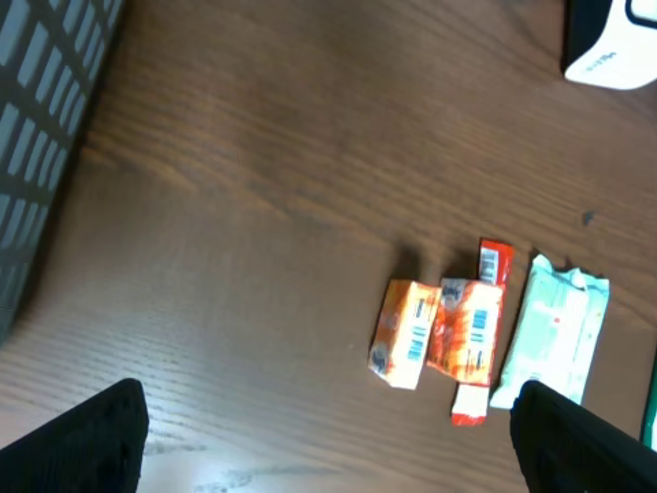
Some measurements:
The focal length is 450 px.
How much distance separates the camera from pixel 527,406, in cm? Roughly 9.0 cm from the viewpoint.
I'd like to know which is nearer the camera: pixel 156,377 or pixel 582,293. Pretty sure it's pixel 156,377.
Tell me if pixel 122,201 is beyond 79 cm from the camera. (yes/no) No.
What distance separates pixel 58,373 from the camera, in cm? It's roughly 31.0 cm from the lens.
